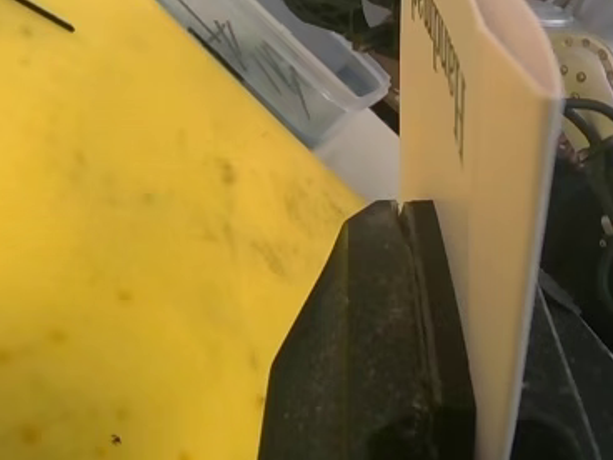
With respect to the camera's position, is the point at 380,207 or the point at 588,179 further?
the point at 588,179

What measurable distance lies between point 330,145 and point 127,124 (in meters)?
0.206

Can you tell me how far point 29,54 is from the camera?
292 millimetres

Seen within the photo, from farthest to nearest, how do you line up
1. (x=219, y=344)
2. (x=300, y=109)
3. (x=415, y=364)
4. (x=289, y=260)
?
1. (x=300, y=109)
2. (x=289, y=260)
3. (x=219, y=344)
4. (x=415, y=364)

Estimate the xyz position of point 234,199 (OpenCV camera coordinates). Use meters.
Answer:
(-0.035, -0.015, 0.323)

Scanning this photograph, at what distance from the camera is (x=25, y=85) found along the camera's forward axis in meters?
0.277

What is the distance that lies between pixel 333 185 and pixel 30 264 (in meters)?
0.219

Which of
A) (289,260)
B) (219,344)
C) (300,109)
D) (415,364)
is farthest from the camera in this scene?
(300,109)

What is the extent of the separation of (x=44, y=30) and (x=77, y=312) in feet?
0.523

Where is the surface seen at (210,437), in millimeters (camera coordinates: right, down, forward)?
(-30, 66, 220)

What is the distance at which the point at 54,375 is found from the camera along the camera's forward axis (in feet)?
0.653

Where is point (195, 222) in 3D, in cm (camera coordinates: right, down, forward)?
(-4.7, -0.3, 29.1)

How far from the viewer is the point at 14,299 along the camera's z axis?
207 mm

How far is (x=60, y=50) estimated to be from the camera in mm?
310

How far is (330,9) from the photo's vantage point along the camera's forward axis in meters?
0.345

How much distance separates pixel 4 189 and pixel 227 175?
11.9cm

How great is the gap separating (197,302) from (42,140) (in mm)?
87

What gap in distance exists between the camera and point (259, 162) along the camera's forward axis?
14.39 inches

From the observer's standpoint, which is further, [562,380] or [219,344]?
[219,344]

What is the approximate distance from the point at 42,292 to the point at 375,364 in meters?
0.177

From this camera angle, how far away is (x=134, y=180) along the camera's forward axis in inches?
11.09

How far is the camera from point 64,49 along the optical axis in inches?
12.34

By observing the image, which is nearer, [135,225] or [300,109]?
[135,225]
